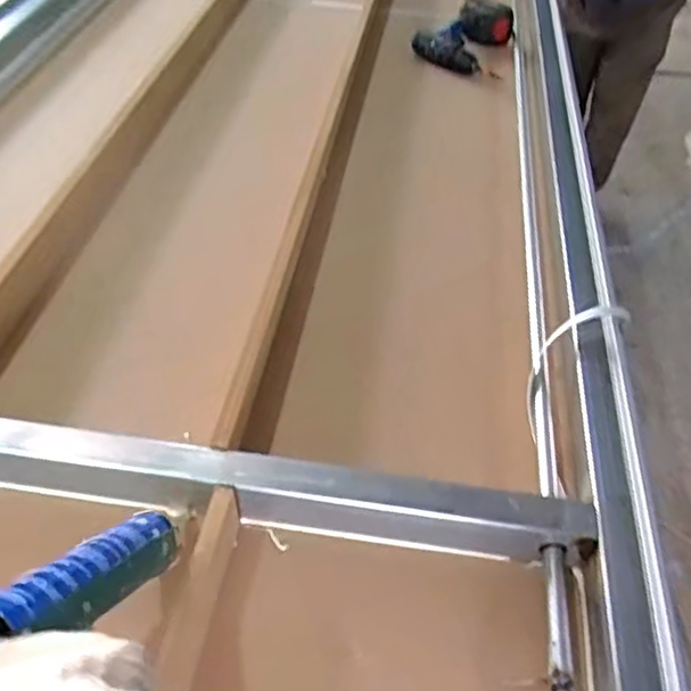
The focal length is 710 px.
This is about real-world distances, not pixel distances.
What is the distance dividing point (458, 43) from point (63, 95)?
2.556 ft

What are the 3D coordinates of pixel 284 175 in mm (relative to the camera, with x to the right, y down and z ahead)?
(-92, -254, 1074)

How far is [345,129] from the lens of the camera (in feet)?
4.17

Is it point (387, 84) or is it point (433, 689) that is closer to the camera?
point (433, 689)

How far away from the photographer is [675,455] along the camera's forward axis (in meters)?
1.98

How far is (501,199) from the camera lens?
1.11 metres

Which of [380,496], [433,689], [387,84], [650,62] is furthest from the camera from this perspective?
[650,62]

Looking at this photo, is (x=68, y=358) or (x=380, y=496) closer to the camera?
(x=380, y=496)

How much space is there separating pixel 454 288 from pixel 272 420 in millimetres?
319

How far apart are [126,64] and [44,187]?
15.77 inches

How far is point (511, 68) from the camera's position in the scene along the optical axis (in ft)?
4.79

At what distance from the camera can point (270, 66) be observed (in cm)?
135.1

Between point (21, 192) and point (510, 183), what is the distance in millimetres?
772

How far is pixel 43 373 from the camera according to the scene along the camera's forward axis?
0.86 metres

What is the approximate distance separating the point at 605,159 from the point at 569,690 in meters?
2.31

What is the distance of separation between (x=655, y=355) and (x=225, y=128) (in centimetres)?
155.0

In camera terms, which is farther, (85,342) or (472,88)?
(472,88)

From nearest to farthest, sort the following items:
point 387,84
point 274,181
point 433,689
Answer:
point 433,689 → point 274,181 → point 387,84

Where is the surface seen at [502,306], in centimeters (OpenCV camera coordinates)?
(20.5, -5.1, 92.9)

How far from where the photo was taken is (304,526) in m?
0.71

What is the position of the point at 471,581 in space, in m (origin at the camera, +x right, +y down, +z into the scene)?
(0.121, 0.225, 0.678)

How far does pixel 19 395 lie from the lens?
2.737ft

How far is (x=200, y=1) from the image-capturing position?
1.67 metres
